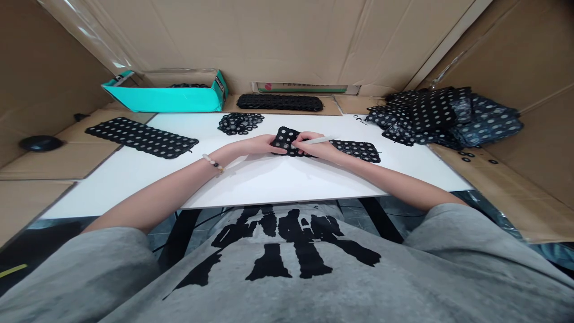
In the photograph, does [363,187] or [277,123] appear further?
[277,123]

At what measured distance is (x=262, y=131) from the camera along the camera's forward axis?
1.501 feet

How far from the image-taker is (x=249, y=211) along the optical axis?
0.353 metres

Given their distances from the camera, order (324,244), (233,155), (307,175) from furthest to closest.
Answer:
(307,175), (233,155), (324,244)

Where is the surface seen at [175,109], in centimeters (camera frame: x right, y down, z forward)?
(-36.8, -23.2, 49.0)

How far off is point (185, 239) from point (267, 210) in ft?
0.705

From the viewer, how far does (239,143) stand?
12.30 inches

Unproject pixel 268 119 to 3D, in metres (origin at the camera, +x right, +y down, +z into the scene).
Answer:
(-0.064, -0.193, 0.499)

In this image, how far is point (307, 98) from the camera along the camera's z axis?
1.828 ft

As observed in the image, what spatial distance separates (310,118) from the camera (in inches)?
20.60

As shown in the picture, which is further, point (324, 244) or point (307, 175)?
point (307, 175)

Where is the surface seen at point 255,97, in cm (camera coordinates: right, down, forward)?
(-11.6, -32.0, 54.3)

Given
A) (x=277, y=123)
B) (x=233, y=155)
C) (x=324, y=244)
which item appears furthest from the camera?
(x=277, y=123)

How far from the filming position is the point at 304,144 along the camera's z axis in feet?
1.115

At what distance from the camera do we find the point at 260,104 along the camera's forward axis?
0.516 metres

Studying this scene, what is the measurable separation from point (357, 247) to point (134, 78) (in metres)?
0.866

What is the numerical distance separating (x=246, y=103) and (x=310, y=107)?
0.757ft

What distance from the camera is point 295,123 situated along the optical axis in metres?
0.494

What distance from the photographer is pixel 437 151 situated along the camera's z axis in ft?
1.341

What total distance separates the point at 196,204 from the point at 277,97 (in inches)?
20.67

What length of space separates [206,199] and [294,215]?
0.600ft

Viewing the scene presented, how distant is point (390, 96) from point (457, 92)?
23.7cm
